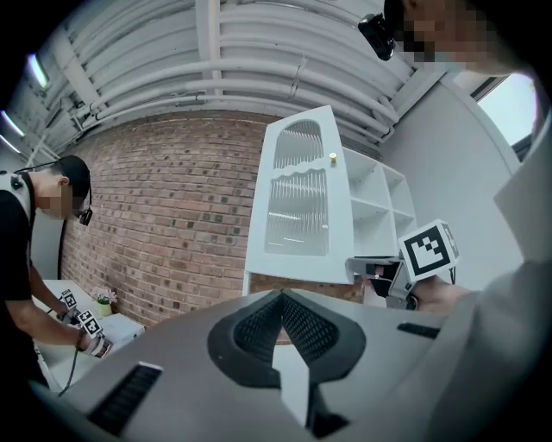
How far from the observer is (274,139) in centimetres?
46.5

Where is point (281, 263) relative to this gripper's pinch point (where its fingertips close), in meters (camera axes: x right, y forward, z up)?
(0.002, 0.231, -0.061)

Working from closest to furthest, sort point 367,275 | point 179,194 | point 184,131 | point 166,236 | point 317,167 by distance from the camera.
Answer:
point 367,275 → point 317,167 → point 166,236 → point 179,194 → point 184,131

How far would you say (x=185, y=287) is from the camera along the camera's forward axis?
0.574 metres

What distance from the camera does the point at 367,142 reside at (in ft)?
3.864

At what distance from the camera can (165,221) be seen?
63.5 cm

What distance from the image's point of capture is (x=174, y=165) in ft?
2.380

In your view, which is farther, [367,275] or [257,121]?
[257,121]

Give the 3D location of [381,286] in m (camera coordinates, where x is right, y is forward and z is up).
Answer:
(0.190, 0.187, -0.119)

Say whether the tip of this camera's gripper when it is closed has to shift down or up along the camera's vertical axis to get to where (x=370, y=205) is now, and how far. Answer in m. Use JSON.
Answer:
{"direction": "up", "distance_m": 0.132}

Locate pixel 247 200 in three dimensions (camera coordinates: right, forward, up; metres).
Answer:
(-0.181, 0.752, 0.123)

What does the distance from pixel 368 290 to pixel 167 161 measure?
157.7 cm

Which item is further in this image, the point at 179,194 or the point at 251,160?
the point at 251,160

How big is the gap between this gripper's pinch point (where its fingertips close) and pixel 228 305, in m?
0.053

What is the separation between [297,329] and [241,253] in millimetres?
638

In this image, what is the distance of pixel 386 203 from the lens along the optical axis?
57.5 cm

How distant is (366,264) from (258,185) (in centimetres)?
39.0

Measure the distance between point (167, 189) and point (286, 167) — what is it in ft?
2.602

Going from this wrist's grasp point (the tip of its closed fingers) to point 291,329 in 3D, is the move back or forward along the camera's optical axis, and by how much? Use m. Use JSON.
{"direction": "back", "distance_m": 0.023}

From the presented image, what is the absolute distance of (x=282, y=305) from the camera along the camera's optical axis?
100mm

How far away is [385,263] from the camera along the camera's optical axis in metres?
0.170

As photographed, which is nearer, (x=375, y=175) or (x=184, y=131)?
(x=375, y=175)

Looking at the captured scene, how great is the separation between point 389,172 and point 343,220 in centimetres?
75.9

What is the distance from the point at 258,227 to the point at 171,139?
43.73 inches

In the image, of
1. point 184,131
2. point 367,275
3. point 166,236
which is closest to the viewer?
point 367,275

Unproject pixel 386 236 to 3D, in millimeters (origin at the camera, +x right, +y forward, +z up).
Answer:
(563, 556, -80)

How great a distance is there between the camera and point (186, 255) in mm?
617
